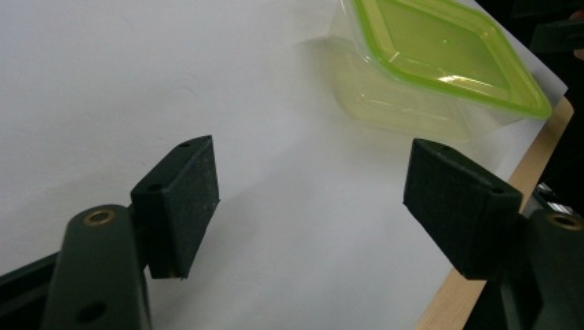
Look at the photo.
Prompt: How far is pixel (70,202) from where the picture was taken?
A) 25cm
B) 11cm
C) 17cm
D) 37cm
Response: B

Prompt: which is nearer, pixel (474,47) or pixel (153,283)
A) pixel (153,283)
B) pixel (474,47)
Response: A

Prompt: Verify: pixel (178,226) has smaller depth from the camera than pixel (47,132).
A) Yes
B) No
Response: A

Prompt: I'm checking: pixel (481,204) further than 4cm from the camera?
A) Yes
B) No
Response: A

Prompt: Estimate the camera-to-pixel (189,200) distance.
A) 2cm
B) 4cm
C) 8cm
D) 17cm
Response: C

